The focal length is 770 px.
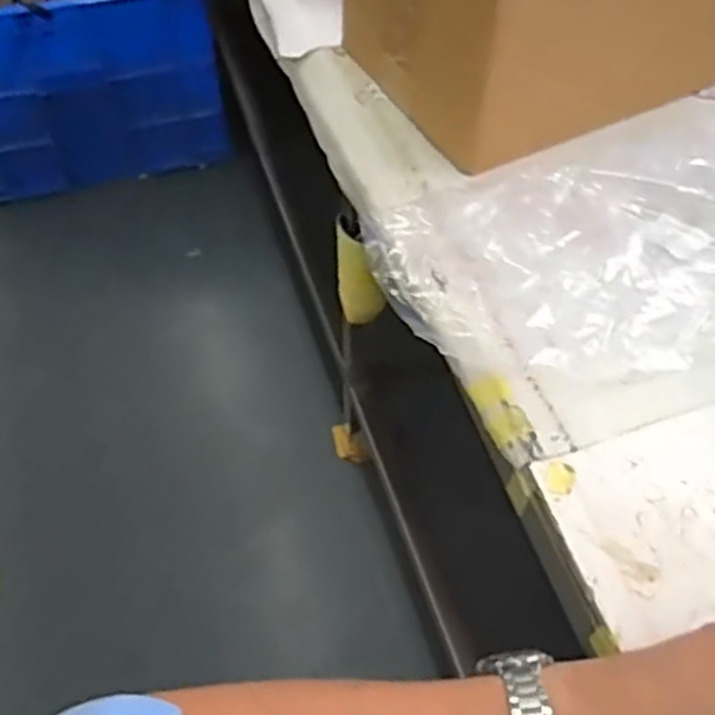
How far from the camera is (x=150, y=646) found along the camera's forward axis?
1.289 meters

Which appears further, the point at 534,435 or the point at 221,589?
the point at 221,589

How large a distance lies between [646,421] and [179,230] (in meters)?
1.382

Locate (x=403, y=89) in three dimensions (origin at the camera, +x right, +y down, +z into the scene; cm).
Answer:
(4.5, -26.1, 74.4)

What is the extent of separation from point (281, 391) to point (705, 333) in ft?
3.256

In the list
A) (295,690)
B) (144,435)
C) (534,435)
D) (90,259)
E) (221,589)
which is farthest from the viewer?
(90,259)

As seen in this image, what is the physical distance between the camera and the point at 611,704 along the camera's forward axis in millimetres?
403

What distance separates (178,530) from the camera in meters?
1.375

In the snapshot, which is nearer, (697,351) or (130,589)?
(697,351)

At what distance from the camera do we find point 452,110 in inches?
26.98

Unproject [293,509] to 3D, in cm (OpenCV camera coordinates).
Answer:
(-11.4, 26.6, 136.7)

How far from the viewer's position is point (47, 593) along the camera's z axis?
4.272ft

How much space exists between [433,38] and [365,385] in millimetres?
669

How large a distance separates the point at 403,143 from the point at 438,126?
0.140ft

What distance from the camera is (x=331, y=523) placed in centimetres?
133.5

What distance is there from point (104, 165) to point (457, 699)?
161.6 cm

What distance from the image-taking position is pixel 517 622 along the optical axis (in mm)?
1154

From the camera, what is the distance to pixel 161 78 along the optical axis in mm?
1666

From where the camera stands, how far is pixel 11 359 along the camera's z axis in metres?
1.551

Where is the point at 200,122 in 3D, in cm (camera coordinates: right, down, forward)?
(-36.3, -54.2, 176.7)

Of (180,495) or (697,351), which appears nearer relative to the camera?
(697,351)

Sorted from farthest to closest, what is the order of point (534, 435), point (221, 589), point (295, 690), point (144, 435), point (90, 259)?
point (90, 259) > point (144, 435) > point (221, 589) > point (534, 435) > point (295, 690)

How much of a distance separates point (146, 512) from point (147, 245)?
24.98 inches
